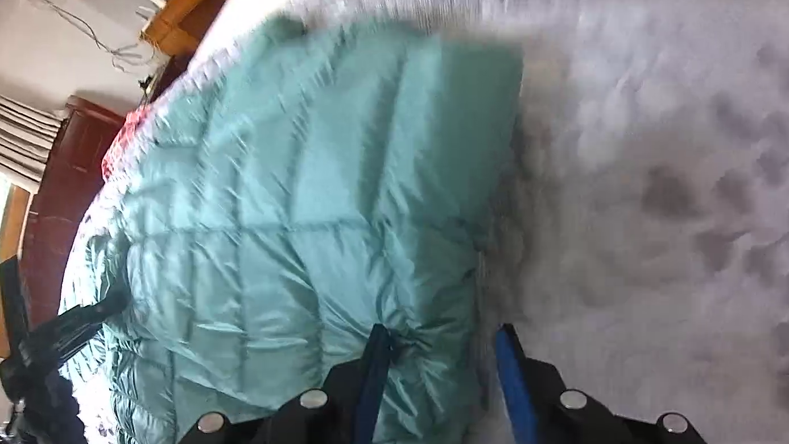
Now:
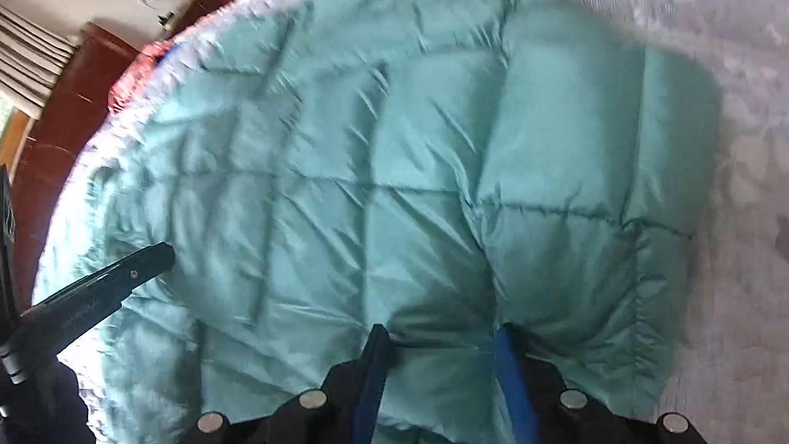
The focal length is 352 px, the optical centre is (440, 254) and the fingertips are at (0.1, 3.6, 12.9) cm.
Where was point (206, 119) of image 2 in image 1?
[160, 188]
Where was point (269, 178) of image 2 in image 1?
[192, 234]
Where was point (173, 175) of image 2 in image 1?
[140, 239]
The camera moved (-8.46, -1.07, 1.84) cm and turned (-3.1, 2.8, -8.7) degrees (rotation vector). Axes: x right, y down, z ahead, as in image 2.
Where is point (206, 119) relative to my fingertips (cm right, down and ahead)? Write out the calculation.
Same point in image 1: (160, 188)
Lens distortion: too large to triangulate
Depth: about 23.1 cm
Right of the camera: about -19.6 cm
Down from the camera: about -11.3 cm
Offset = (right, down, depth) - fingertips = (-19.6, -11.3, 23.1) - (0.1, 3.6, 12.9) = (-19.7, -14.9, 10.2) cm
Between the fingers? no
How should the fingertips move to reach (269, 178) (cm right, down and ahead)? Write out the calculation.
Same point in image 1: (192, 234)
Lens distortion: too large to triangulate
Depth: about 17.3 cm
Right of the camera: about -9.3 cm
Down from the camera: about -4.1 cm
Offset = (right, down, depth) - fingertips = (-9.3, -4.1, 17.3) - (0.1, 3.6, 12.9) = (-9.4, -7.7, 4.4) cm
Between the fingers? no
